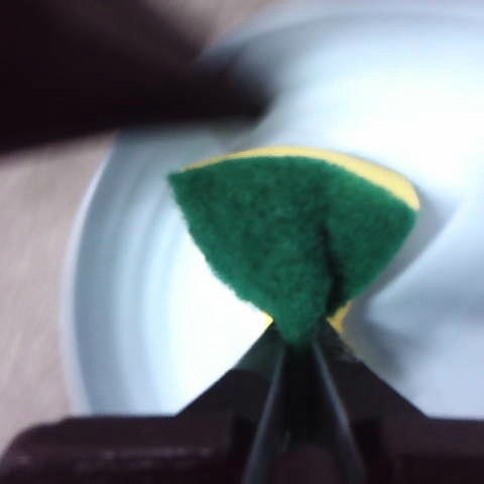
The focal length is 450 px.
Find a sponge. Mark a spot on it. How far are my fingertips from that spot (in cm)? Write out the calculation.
Where the fingertips would meet: at (298, 328), depth: about 13.4 cm
Sponge: at (297, 227), depth: about 12.9 cm
Ahead = object depth - fingertip depth = 12.9 - 13.4 = -0.5 cm
Right of the fingertips: about 0.0 cm
Down from the fingertips: about -3.0 cm
Distance = sqrt(ahead^2 + right^2 + down^2) = sqrt((-0.5)^2 + 0.0^2 + (-3.0)^2) = 3.0 cm
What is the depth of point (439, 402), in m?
0.186
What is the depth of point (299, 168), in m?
0.142
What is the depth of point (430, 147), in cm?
19.8
